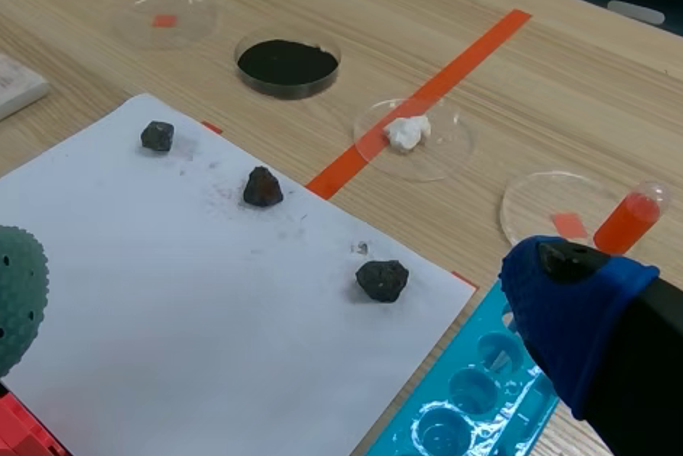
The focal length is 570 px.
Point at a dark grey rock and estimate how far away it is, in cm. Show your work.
Location: (383, 278)
Opposite edges: (357, 281), (406, 281)
Size in pixels = 406 − 357 = 49 px
Actual size ≈ 2.9 cm
Distance = focal length × actual size / size in pixels = 570 × 2.9 / 49 = 33.7 cm
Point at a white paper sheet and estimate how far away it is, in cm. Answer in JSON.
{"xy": [212, 362], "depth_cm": 30.8}
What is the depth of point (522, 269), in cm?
10.8
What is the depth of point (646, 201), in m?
0.33
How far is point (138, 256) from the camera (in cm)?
34.9
